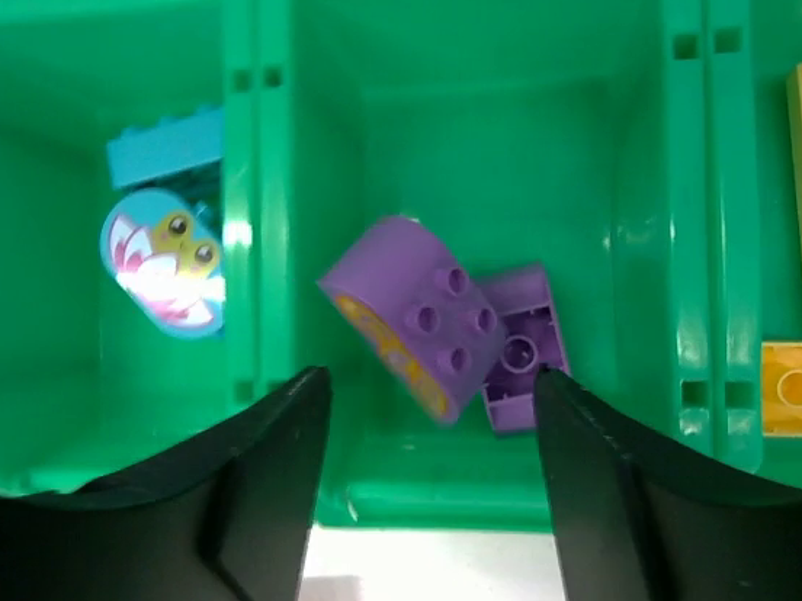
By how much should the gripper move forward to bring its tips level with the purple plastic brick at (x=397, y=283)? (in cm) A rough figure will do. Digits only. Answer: 3
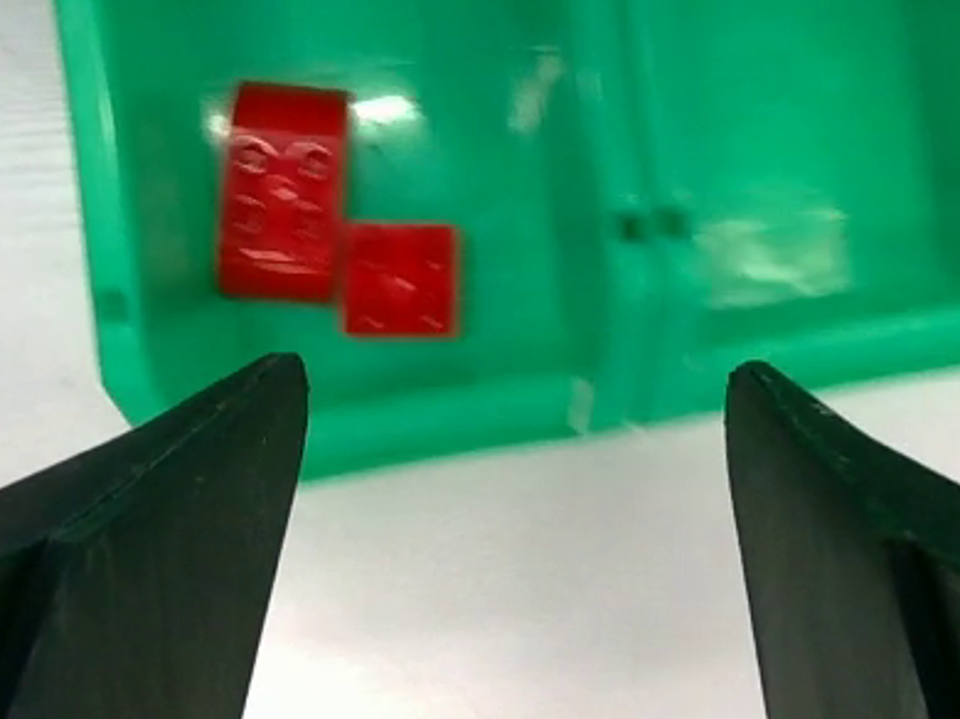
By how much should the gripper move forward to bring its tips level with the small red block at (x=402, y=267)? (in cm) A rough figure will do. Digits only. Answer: 8
